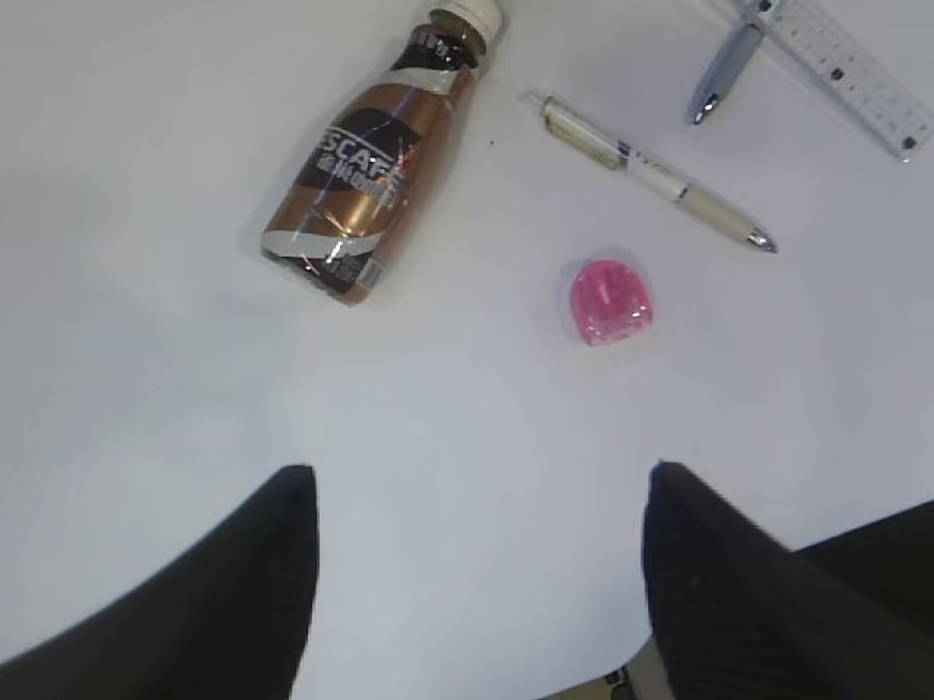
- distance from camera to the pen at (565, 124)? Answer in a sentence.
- The z-distance from the camera to the pen at (565, 124) is 37.1 cm.
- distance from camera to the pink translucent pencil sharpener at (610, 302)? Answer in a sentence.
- The z-distance from the camera to the pink translucent pencil sharpener at (610, 302) is 35.8 cm.
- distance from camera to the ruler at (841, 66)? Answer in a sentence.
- The z-distance from the camera to the ruler at (841, 66) is 36.4 cm.
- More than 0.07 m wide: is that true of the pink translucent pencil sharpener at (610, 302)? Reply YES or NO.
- NO
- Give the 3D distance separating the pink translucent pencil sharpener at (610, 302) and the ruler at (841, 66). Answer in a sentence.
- The segment joining the pink translucent pencil sharpener at (610, 302) and the ruler at (841, 66) has a length of 16.7 cm.
